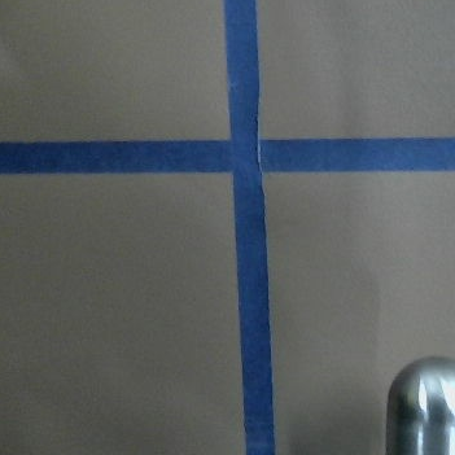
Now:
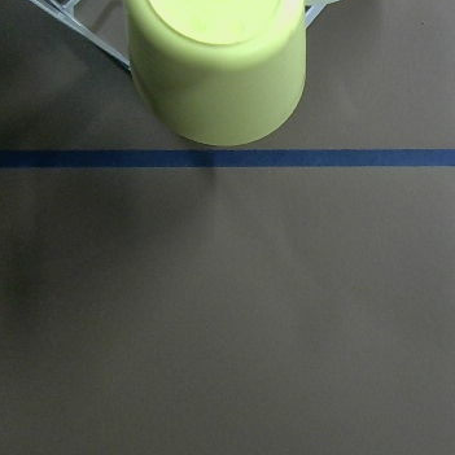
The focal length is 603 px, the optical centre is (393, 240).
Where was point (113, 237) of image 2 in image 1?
out of view
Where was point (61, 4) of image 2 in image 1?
out of view
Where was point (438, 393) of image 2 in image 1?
out of view
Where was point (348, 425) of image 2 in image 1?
out of view
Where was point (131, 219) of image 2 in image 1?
out of view
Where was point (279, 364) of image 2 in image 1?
out of view
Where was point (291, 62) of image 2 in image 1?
out of view
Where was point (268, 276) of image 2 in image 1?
out of view
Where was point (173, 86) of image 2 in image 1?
out of view
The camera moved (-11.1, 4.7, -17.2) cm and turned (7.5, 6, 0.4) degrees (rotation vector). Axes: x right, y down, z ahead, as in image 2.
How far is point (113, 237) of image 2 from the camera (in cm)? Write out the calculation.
Match in image 1: out of view, so can't triangulate
Estimated depth: about 34.0 cm
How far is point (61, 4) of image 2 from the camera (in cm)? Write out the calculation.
Match in image 1: out of view, so can't triangulate
Estimated depth: about 33.3 cm
